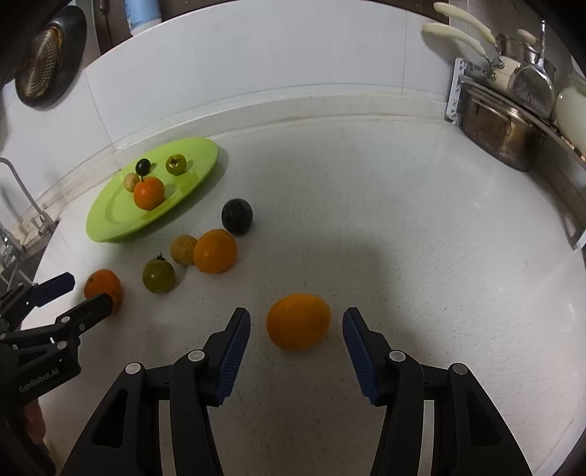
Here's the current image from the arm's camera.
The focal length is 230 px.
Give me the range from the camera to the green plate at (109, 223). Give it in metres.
The green plate at (109, 223) sits about 0.212 m away.
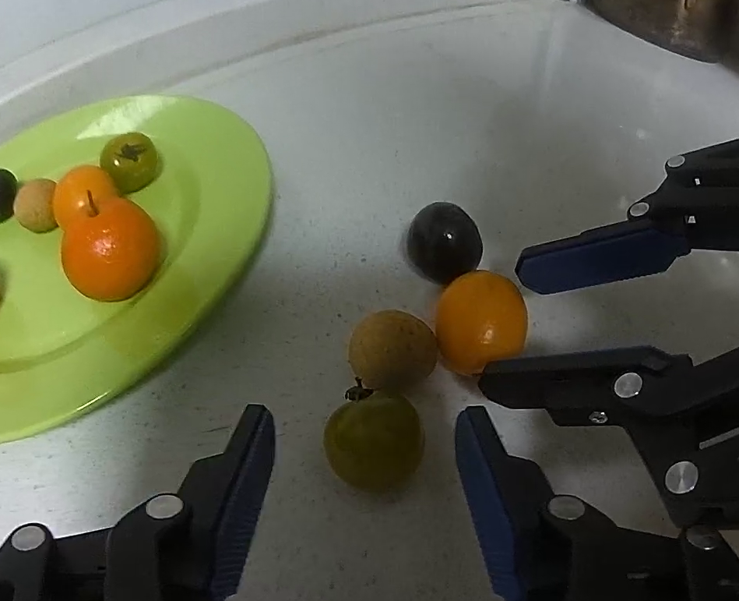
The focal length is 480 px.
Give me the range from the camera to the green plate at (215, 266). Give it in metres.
The green plate at (215, 266) sits about 0.164 m away.
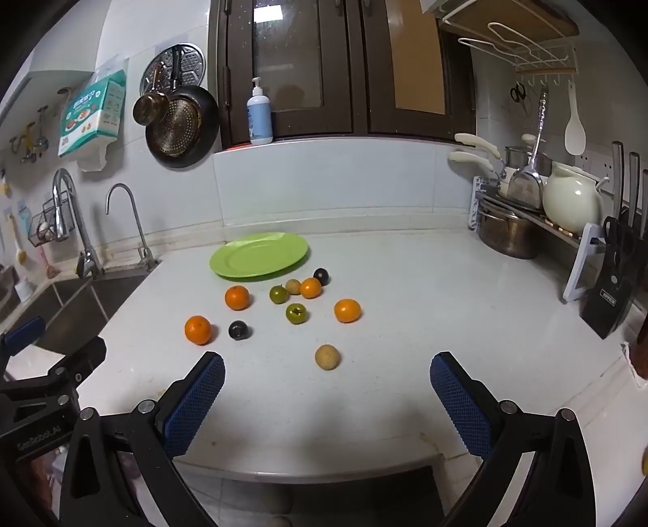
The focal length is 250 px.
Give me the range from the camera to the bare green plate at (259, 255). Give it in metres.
The bare green plate at (259, 255) sits about 0.542 m away.
